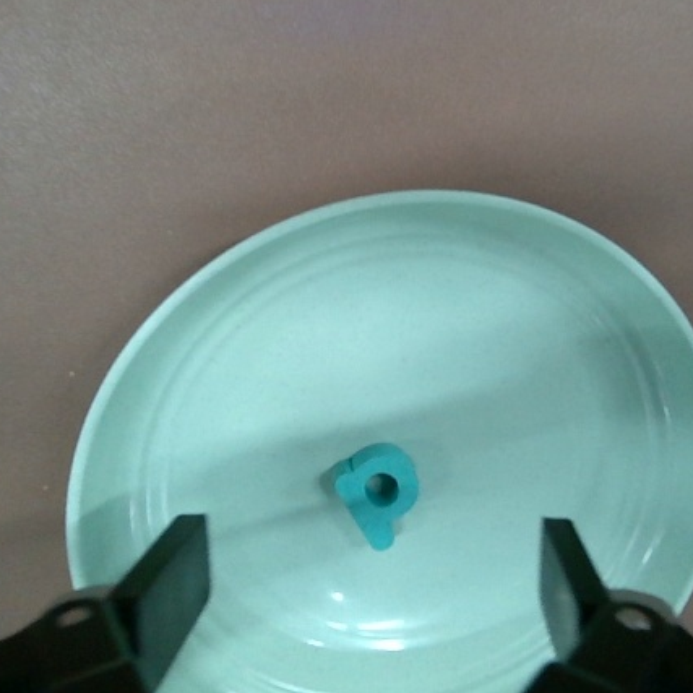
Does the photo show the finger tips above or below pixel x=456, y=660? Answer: Above.
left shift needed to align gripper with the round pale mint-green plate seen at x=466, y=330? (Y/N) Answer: N
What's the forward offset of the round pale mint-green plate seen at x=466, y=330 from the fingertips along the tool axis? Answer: 3.9 centimeters forward.
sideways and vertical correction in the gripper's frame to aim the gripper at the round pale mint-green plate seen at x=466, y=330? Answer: 2.5 centimeters right; 4.9 centimeters up.
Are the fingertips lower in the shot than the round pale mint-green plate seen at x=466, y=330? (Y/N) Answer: Y.
